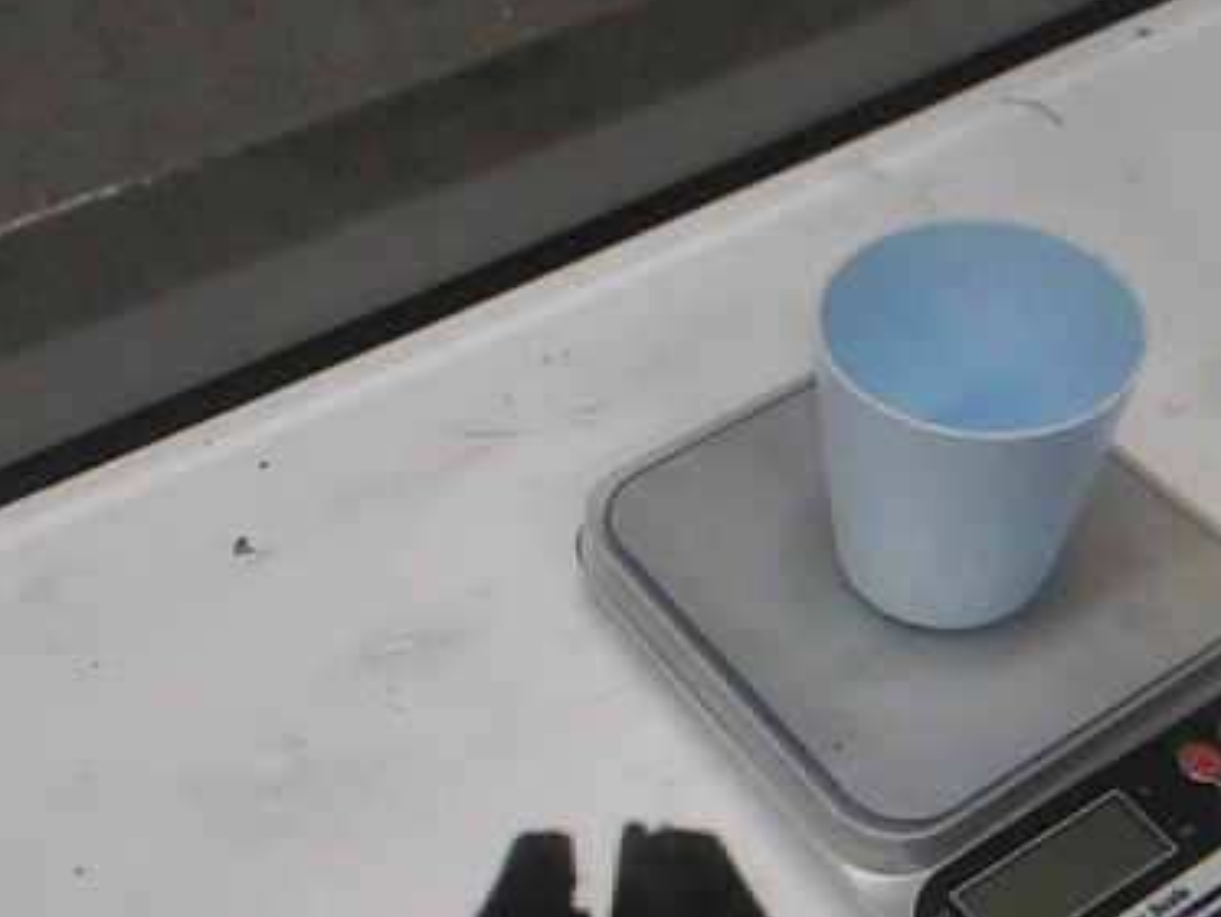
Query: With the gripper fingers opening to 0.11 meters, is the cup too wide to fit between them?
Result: No.
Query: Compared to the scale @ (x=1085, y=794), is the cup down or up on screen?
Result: up
